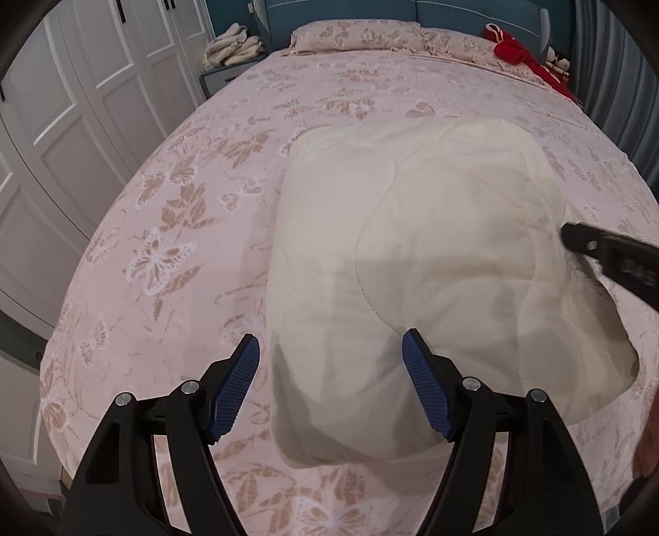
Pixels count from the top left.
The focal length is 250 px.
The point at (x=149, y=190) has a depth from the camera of 0.371 m.
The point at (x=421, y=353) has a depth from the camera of 0.093 m.
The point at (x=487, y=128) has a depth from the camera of 0.161 m.
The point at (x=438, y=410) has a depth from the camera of 0.068 m.
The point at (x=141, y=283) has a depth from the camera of 0.263 m.
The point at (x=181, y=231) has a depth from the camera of 0.303 m.
